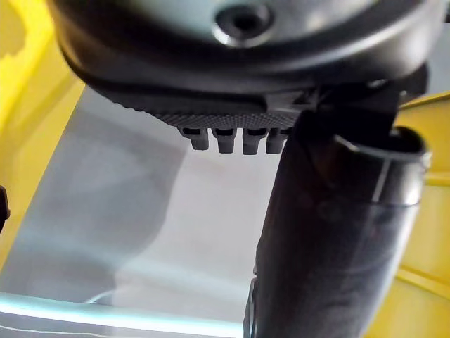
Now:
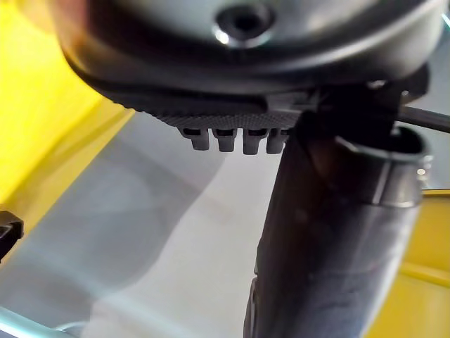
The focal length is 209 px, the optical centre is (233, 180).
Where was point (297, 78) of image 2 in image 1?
on the gripper
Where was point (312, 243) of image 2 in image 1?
on the gripper
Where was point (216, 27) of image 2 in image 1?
moved
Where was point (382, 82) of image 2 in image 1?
on the gripper
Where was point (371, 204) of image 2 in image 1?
on the gripper
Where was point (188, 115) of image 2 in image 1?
on the gripper
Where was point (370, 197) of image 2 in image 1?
on the gripper
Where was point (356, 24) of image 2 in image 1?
on the gripper
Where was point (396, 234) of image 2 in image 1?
on the gripper
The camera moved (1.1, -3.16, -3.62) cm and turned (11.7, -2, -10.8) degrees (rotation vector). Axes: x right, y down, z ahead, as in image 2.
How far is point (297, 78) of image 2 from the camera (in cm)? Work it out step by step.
Same point in image 1: it moves with the camera, so can't triangulate
Estimated depth ≈ 4.7 cm
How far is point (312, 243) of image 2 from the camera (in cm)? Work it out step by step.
Same point in image 1: it moves with the camera, so can't triangulate
Estimated depth ≈ 4.9 cm
